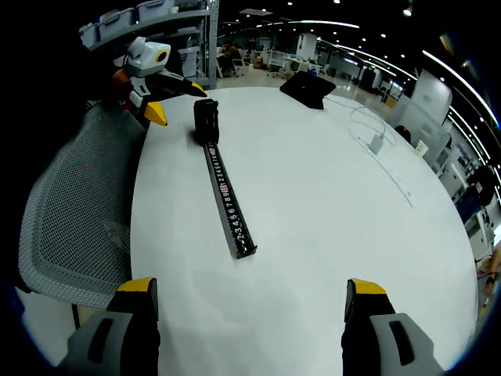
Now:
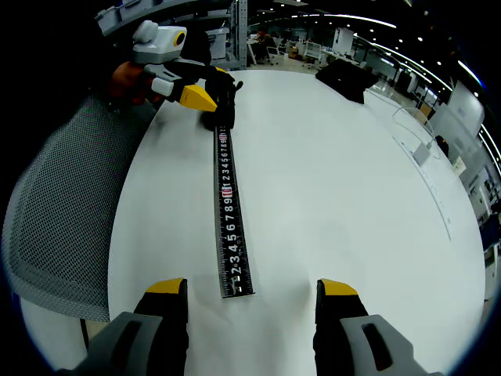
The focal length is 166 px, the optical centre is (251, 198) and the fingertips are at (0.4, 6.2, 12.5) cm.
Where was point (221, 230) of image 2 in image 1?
[230, 227]
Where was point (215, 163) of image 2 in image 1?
[211, 171]
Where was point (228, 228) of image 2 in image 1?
[234, 224]
